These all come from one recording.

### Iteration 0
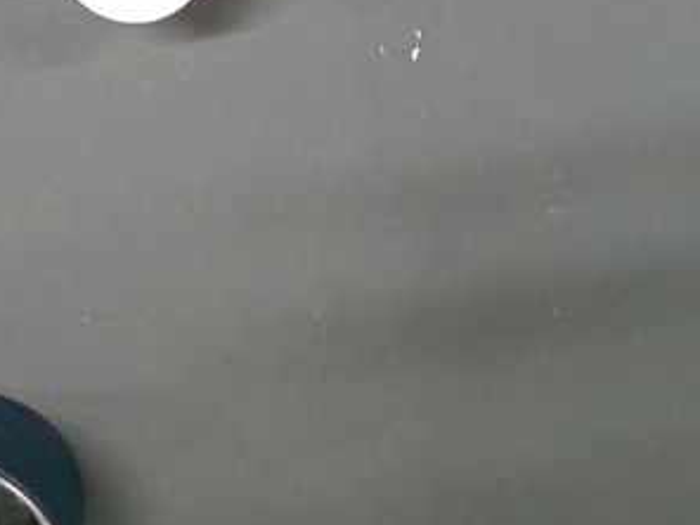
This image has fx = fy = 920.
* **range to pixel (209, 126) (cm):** 53.0
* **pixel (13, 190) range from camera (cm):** 53.1
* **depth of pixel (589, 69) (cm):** 53.9
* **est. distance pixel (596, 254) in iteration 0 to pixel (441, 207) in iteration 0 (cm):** 10.1

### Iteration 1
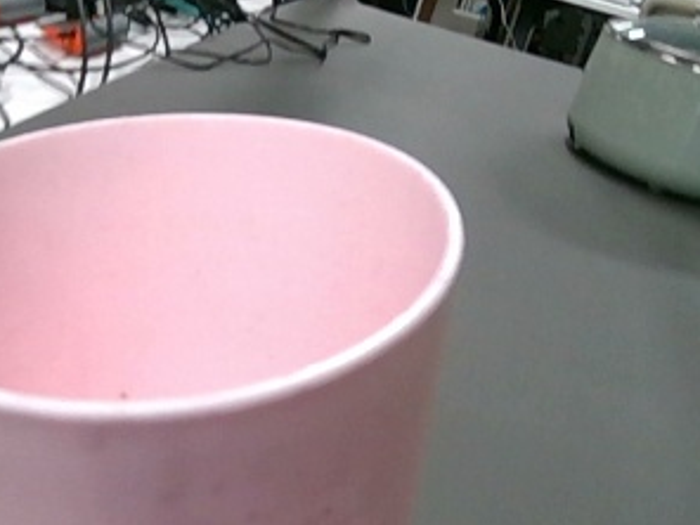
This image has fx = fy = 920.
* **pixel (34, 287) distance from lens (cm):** 13.1
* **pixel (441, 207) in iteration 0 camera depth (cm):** 55.7

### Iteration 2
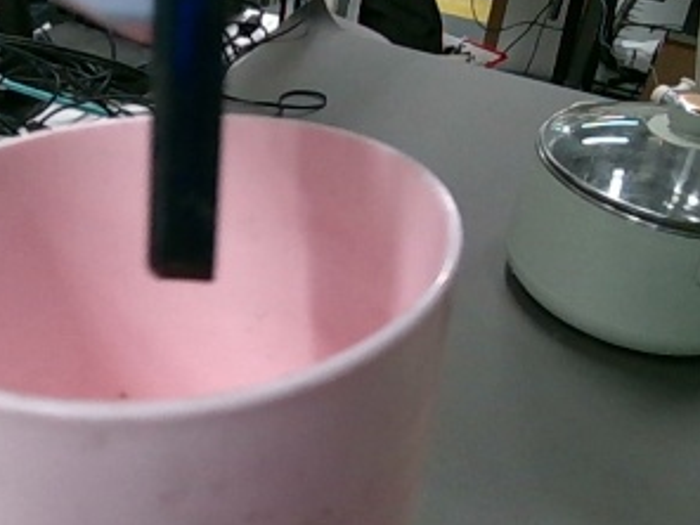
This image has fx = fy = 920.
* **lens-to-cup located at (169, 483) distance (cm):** 8.2
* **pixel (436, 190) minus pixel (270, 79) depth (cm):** -108.2
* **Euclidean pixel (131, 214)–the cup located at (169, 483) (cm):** 6.7
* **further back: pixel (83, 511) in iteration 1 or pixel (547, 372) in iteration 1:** pixel (547, 372) in iteration 1

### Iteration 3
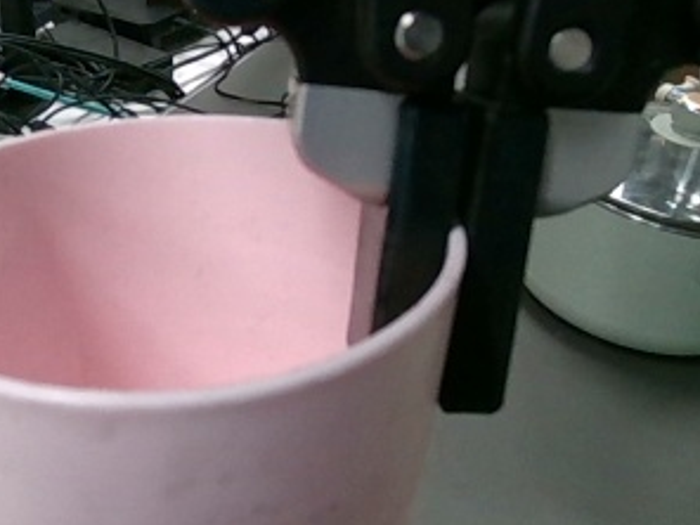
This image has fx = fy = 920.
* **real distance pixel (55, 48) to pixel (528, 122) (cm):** 101.0
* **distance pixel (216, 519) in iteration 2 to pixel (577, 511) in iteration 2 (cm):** 62.2
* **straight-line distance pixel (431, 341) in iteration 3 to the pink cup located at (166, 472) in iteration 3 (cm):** 3.0
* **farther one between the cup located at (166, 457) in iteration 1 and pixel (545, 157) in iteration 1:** pixel (545, 157) in iteration 1
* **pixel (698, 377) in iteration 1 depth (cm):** 64.9
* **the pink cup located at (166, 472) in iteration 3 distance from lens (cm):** 8.0
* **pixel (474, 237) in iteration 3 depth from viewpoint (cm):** 11.5
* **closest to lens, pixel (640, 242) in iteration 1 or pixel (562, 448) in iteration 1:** pixel (562, 448) in iteration 1
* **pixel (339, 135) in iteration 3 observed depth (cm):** 11.2
